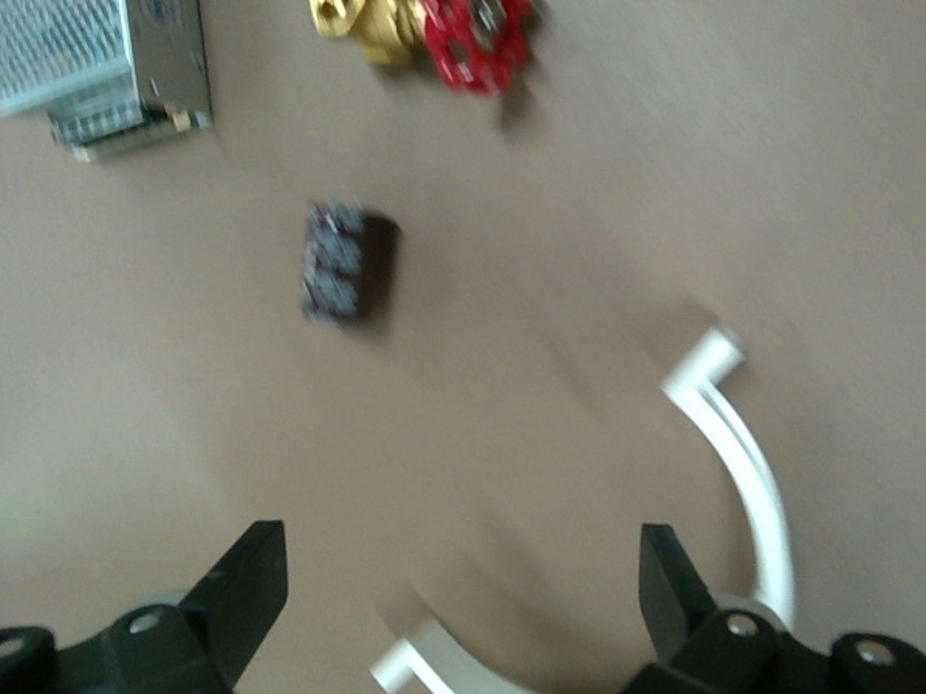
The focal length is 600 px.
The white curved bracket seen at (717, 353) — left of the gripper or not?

no

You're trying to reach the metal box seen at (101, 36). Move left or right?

left

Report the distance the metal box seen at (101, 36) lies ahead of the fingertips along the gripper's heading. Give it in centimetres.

11.6 cm

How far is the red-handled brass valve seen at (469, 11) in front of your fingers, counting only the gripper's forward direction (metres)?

0.039 m

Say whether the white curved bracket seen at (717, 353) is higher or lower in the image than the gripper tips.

higher

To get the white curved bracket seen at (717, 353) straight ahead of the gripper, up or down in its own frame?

up

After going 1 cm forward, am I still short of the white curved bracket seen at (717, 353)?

yes

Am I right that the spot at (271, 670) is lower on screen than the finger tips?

yes

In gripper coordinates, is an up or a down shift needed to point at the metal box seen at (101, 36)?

up

